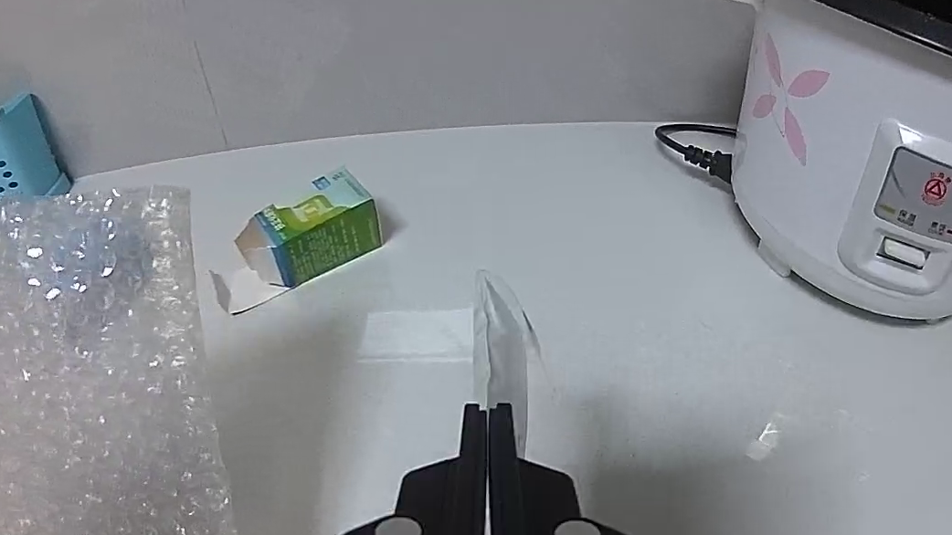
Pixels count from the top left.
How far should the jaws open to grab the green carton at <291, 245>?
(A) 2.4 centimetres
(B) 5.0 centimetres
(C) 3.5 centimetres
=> (B) 5.0 centimetres
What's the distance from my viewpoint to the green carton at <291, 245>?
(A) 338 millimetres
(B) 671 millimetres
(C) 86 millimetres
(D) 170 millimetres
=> (A) 338 millimetres
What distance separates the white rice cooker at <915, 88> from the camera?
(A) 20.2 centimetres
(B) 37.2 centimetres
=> (A) 20.2 centimetres
